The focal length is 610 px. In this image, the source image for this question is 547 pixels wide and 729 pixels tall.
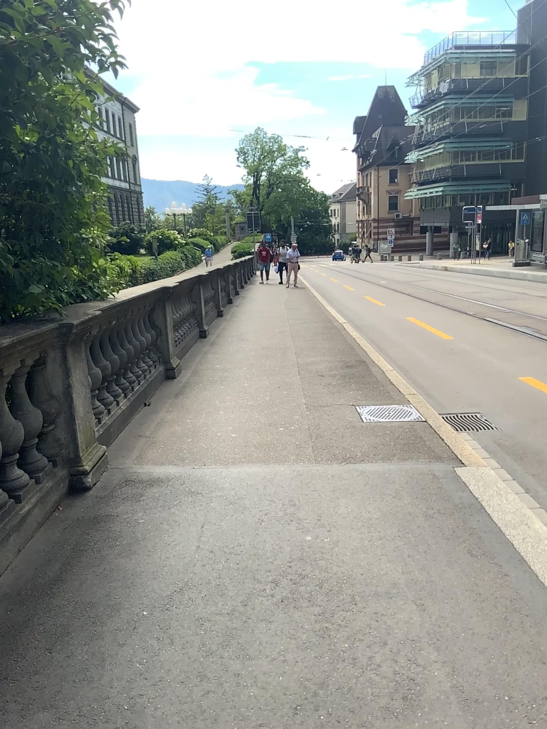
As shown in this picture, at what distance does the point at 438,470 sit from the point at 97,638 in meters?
2.44

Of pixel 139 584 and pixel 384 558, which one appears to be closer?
pixel 139 584

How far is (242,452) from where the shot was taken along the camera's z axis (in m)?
4.34

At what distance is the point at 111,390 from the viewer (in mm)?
4734

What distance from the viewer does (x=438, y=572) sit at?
9.04 ft

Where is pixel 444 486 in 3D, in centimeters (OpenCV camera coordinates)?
(105, 80, 371)

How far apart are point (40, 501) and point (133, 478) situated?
74cm

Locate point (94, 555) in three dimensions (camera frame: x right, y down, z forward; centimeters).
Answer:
(-86, 96, 292)

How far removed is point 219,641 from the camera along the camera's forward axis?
2.28 m

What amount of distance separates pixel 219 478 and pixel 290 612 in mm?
1512

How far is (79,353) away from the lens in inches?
145

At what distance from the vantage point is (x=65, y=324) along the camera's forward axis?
3463 millimetres

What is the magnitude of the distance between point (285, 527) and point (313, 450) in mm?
1253

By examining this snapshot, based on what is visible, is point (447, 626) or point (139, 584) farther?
point (139, 584)

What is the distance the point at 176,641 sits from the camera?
7.49ft

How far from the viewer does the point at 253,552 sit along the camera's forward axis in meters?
2.94

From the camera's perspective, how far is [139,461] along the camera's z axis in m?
4.20

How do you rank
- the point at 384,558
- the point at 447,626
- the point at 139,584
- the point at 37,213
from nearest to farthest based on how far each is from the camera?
the point at 447,626 < the point at 139,584 < the point at 384,558 < the point at 37,213

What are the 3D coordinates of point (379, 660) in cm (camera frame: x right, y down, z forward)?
(38, 109, 217)

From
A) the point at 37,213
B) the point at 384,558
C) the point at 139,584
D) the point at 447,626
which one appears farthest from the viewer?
the point at 37,213

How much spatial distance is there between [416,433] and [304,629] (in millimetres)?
2693

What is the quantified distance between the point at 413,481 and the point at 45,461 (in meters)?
2.20
